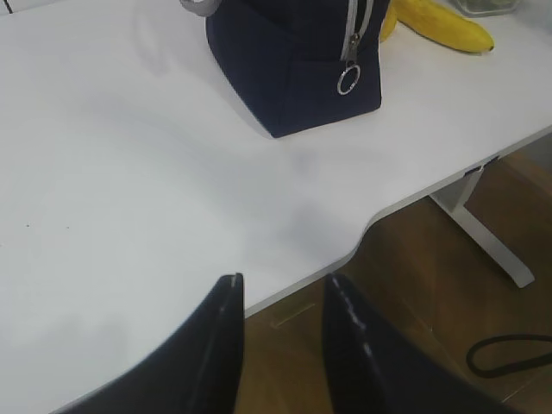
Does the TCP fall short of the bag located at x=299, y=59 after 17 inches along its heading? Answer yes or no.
no
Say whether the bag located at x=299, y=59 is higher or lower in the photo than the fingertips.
In the photo, the bag located at x=299, y=59 appears higher than the fingertips.
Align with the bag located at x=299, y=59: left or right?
Right, no doubt.
